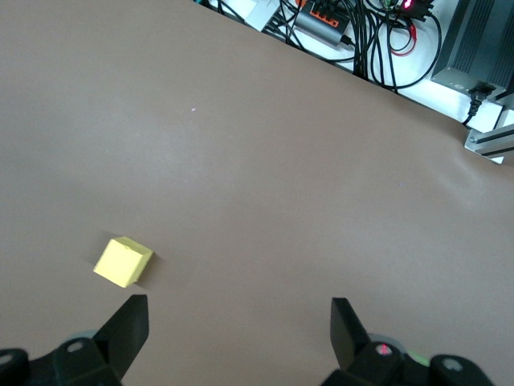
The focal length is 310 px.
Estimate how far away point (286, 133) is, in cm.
59.7
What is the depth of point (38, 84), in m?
0.58
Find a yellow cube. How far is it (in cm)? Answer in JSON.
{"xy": [122, 263], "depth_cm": 52.2}
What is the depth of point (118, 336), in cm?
11.9
